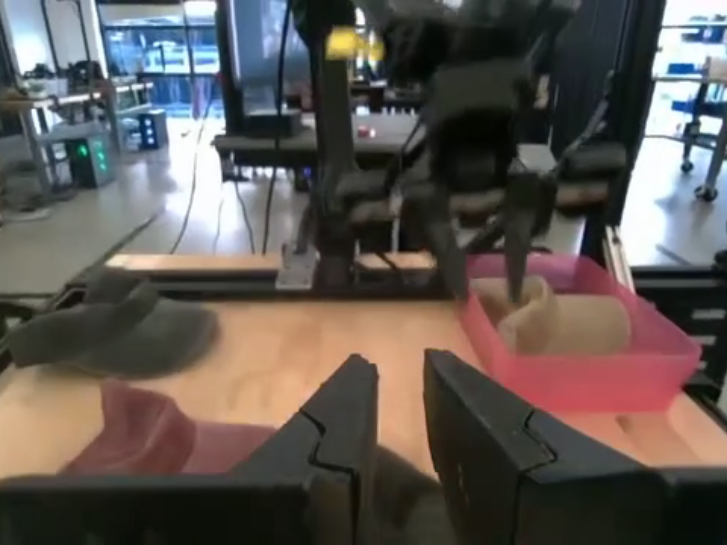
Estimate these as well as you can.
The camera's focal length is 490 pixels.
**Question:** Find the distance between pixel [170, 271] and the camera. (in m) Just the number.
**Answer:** 0.74

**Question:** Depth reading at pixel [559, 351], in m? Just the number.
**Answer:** 0.50

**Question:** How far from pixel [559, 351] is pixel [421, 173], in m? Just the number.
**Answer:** 0.27

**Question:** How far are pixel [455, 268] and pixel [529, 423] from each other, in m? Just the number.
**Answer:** 0.26

